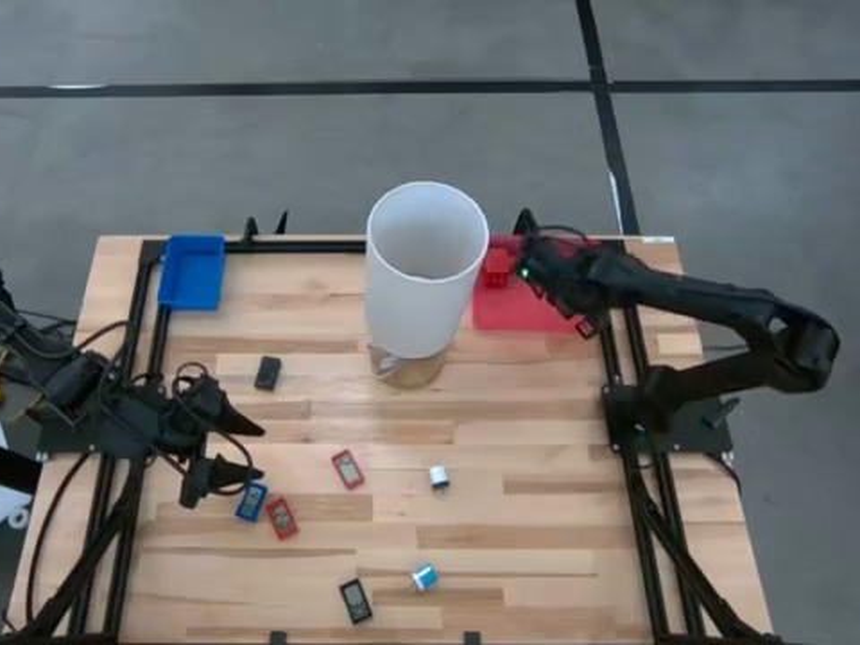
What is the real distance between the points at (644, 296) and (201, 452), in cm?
59.5
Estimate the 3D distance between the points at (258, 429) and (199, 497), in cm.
14.5
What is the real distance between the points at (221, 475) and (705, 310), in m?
0.628
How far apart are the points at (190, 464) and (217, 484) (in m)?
0.058
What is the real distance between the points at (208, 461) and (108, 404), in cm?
13.5
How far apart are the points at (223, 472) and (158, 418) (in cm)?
10.1
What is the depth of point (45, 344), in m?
0.676
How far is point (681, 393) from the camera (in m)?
0.856
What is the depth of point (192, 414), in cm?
67.0
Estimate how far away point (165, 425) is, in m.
0.682
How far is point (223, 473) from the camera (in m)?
0.691
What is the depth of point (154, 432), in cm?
68.1
